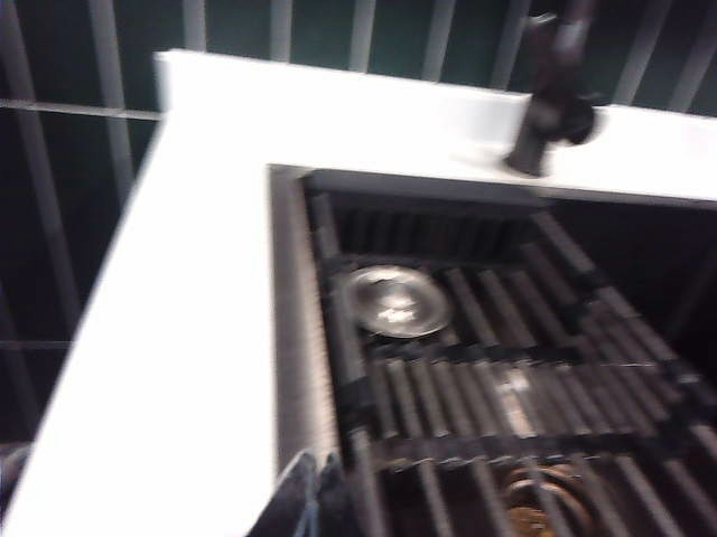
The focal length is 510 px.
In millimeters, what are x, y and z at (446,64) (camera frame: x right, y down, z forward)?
(80, -211, 523)

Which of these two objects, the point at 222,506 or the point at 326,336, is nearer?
the point at 222,506

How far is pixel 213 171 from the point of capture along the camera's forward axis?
1.300 feet

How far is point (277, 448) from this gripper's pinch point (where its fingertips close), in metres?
0.109

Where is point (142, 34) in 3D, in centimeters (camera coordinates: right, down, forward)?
(-20.2, -21.2, 45.8)

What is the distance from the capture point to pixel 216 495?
0.179 metres

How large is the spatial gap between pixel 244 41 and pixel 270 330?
0.341m

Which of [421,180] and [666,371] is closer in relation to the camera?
[666,371]

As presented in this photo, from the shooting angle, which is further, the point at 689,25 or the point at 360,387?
the point at 689,25

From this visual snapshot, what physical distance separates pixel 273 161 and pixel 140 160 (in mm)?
171

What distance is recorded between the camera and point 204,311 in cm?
25.8

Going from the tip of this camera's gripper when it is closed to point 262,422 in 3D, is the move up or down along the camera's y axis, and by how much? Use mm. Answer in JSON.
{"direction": "down", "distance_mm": 24}

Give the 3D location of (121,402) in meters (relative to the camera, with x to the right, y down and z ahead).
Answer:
(-0.099, 0.053, 0.205)

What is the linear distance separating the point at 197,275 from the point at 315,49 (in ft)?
1.008

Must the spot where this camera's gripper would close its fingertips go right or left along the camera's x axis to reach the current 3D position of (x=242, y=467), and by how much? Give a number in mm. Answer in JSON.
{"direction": "left", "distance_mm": 37}

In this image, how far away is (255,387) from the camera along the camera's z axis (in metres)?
0.221

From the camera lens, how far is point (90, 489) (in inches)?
6.84

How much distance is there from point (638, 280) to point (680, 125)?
21.0 cm

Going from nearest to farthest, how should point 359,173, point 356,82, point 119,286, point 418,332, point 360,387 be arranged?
point 360,387
point 119,286
point 418,332
point 359,173
point 356,82

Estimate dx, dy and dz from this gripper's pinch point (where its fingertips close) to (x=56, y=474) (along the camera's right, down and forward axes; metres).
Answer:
(-0.098, 0.033, 0.081)

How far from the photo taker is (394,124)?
21.08 inches

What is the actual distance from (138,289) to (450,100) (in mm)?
385

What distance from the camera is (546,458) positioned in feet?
0.985

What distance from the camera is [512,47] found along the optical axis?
1.719ft

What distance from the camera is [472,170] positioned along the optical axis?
491 millimetres

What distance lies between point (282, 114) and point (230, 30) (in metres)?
0.087

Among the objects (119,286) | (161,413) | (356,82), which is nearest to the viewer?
(161,413)
